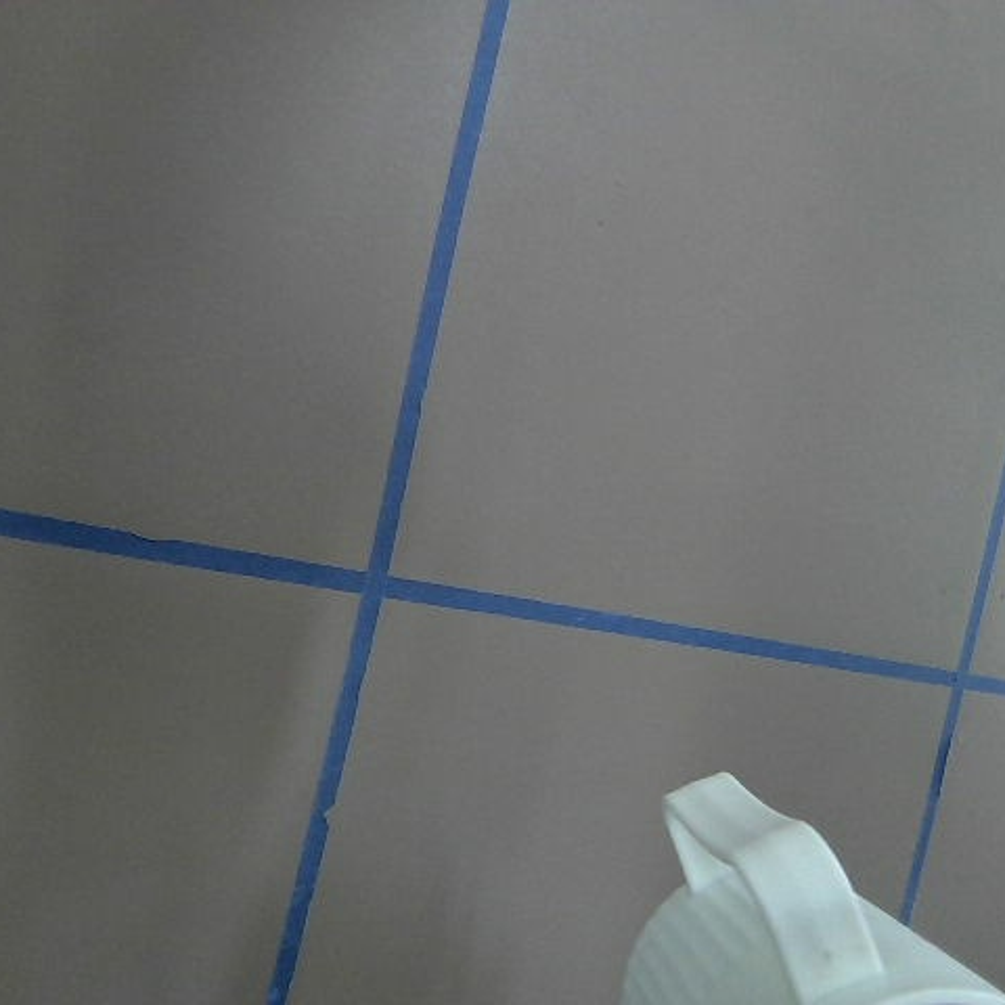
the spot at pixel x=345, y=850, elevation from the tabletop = 0.0 inches
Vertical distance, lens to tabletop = 15.9 inches
